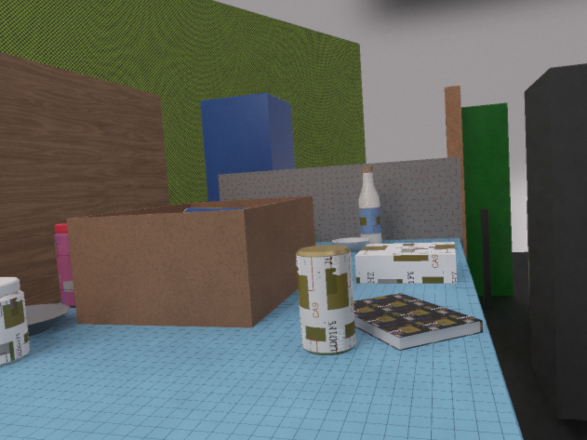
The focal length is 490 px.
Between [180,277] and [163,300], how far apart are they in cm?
4.7

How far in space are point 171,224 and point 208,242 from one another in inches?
2.53

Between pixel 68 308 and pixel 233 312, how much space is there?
29.1 centimetres

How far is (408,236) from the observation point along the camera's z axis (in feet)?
4.984

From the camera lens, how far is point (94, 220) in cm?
75.8

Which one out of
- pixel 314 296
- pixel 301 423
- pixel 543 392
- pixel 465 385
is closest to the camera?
pixel 301 423

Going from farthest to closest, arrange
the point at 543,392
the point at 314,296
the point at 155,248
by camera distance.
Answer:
the point at 543,392 > the point at 155,248 > the point at 314,296

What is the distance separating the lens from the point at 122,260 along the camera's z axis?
29.55 inches

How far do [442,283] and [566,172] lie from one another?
1005 millimetres

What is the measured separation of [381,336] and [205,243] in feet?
0.921

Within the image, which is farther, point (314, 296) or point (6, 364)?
point (6, 364)

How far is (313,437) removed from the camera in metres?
0.392

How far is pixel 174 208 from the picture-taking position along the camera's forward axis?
1.074m

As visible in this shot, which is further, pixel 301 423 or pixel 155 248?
pixel 155 248

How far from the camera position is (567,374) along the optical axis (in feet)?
5.522

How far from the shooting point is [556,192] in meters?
1.639

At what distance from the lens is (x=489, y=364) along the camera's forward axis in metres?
0.514

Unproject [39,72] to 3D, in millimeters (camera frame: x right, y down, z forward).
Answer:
(-627, -365, 1209)

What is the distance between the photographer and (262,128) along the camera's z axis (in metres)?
2.135

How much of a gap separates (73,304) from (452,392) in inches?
27.61

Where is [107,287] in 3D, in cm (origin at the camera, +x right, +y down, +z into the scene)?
(-29.0, 10.6, 76.3)

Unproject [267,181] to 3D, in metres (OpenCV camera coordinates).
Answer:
(-0.087, -0.127, 1.633)

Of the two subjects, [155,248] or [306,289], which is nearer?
[306,289]
